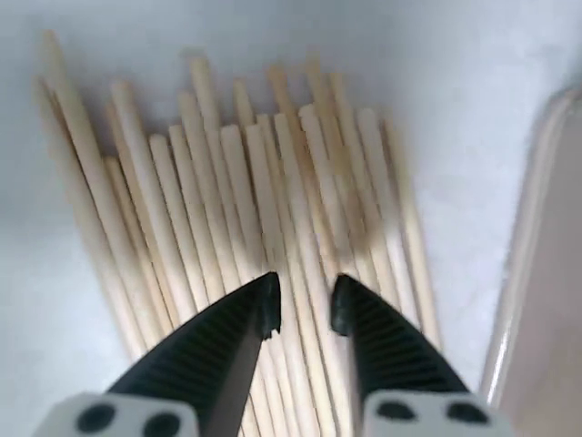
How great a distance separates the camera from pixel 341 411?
6.57 inches

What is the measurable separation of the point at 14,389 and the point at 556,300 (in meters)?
0.205

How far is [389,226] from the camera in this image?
0.147 metres

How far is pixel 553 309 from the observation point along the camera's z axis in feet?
0.527

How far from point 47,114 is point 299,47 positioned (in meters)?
0.079

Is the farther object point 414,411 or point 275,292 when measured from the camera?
point 275,292

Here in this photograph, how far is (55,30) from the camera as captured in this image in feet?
0.391

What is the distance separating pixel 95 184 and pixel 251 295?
2.43 inches

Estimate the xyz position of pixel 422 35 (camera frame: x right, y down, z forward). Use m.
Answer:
(0.039, -0.059, 0.132)

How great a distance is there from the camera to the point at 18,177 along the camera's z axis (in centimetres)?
12.9

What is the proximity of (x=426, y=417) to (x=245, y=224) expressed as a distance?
0.279 ft

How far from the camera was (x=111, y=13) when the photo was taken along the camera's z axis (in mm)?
120

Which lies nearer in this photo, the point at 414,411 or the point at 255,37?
the point at 414,411

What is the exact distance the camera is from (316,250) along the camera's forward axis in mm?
147

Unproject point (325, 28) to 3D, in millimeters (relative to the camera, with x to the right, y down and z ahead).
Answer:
(8, -59, 128)

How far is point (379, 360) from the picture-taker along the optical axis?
0.090 m

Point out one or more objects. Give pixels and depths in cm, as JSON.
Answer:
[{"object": "chopsticks", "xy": [227, 199], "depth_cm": 13.7}]
